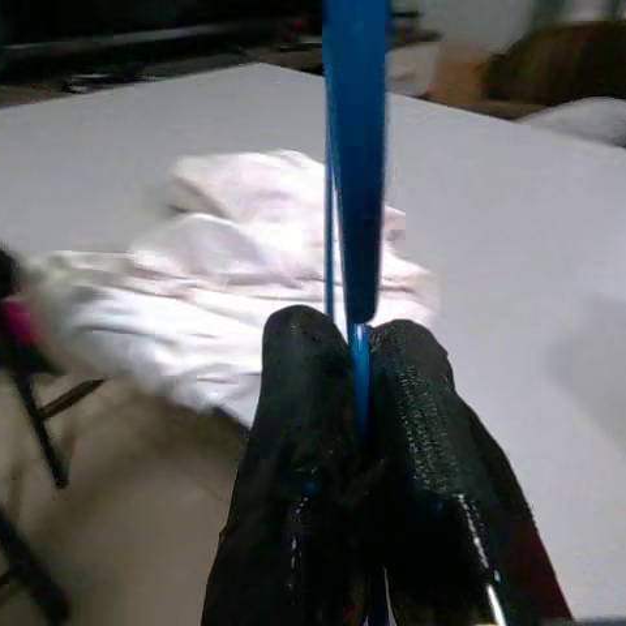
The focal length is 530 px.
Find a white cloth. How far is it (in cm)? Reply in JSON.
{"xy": [167, 313], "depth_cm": 31.7}
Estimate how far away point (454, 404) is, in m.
0.070
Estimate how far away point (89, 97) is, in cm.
78.0
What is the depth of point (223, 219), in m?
0.369
